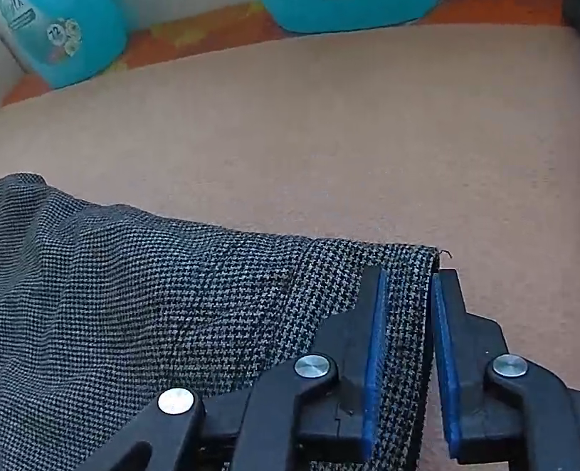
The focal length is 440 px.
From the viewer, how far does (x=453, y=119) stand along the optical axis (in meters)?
0.214

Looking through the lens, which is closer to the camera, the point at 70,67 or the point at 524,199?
the point at 524,199

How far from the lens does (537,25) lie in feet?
0.751

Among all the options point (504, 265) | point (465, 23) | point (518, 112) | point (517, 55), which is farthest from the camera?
point (465, 23)

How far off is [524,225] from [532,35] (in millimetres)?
144

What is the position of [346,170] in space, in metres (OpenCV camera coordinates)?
(0.029, -0.034, 0.223)

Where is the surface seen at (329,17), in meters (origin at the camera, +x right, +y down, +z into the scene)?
(0.023, -0.156, 0.289)

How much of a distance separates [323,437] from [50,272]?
0.210 meters

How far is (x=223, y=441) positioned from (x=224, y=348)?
75 millimetres

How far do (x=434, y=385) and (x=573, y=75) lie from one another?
18.9 centimetres

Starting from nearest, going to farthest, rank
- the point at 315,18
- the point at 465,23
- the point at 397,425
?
1. the point at 397,425
2. the point at 465,23
3. the point at 315,18

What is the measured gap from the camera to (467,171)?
19.5 centimetres

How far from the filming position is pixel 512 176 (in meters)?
0.185

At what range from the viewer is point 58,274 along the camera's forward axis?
0.720 feet

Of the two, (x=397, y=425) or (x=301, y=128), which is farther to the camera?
(x=301, y=128)

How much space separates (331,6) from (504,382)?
28.1 cm

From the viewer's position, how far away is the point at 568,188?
170 millimetres

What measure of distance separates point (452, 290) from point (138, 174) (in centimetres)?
23.8

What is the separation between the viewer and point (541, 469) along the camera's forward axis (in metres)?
0.050

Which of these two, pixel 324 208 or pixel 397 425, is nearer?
pixel 397 425

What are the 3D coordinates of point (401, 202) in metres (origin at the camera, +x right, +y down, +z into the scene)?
(0.052, -0.015, 0.201)

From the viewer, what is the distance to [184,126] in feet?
0.974

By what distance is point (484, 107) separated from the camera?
0.692 feet
